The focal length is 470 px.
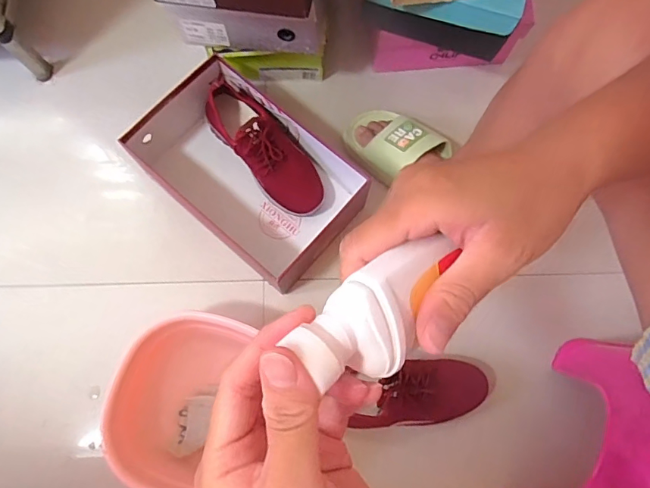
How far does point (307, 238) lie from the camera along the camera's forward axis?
0.76 m

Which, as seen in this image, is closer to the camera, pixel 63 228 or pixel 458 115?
pixel 63 228

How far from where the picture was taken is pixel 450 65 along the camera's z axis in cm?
84.4

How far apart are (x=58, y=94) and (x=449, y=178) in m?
0.89

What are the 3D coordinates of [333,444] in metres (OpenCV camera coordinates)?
(0.004, 0.095, 0.221)

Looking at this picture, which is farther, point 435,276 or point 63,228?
point 63,228

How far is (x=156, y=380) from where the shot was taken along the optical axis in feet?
2.19

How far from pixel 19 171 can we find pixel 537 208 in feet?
2.82

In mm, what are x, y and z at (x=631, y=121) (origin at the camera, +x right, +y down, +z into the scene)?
(147, -59, 223)

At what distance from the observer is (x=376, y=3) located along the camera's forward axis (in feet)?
2.15

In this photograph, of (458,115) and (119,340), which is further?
(458,115)

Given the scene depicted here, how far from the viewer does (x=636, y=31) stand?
30.2 cm

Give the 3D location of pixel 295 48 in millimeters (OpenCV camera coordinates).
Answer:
(-45, -293, 699)

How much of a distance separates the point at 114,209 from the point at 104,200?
0.02 m

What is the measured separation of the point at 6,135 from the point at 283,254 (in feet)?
1.79

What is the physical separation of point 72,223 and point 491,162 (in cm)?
75.8

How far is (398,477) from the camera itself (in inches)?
28.19

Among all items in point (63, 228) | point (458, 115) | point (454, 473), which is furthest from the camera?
point (458, 115)

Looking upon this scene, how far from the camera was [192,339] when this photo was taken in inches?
27.26

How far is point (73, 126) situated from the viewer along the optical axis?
850 mm

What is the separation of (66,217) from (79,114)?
0.21 meters

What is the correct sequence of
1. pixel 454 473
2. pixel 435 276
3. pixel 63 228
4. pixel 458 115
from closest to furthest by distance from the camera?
pixel 435 276
pixel 454 473
pixel 63 228
pixel 458 115

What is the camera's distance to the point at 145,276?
75.6 centimetres
